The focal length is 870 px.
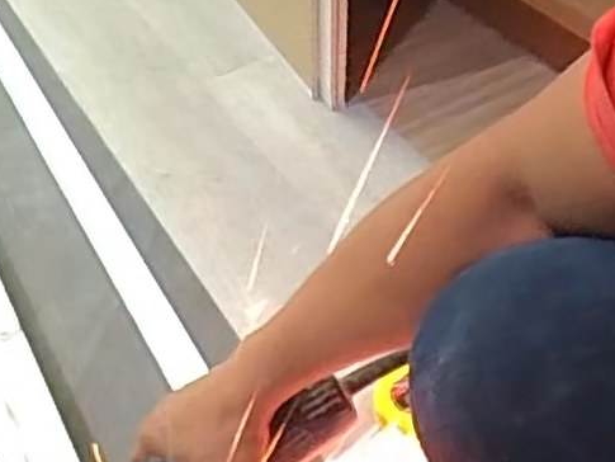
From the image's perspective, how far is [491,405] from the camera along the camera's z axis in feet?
1.194

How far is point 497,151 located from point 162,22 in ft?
3.514

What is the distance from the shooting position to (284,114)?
1187mm

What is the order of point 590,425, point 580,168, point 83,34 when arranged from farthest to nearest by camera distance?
point 83,34
point 580,168
point 590,425

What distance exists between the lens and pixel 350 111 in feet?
3.826

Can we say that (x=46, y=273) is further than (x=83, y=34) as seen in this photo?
No

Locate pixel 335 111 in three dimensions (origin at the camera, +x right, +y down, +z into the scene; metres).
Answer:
(0.038, -0.161, 1.166)

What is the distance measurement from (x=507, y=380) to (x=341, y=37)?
809 millimetres

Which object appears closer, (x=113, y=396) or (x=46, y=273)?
(x=113, y=396)

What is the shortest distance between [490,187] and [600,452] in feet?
0.485

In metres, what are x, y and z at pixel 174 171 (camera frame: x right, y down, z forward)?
(-0.167, -0.074, 1.103)

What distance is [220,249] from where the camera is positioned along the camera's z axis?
100.2 cm

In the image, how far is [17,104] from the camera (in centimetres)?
126.6

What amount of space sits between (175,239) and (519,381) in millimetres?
699

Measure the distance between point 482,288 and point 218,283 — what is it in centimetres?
58.1

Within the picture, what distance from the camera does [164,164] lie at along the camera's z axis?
1115 mm

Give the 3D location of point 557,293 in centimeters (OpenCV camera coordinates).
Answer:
(10.9, 2.7, 37.9)

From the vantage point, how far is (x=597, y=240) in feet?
1.363

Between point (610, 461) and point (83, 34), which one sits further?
point (83, 34)

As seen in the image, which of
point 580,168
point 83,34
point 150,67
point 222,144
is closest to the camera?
point 580,168

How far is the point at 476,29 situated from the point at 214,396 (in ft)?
2.751

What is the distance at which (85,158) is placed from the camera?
1.139 metres

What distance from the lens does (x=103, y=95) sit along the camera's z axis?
1.264 meters
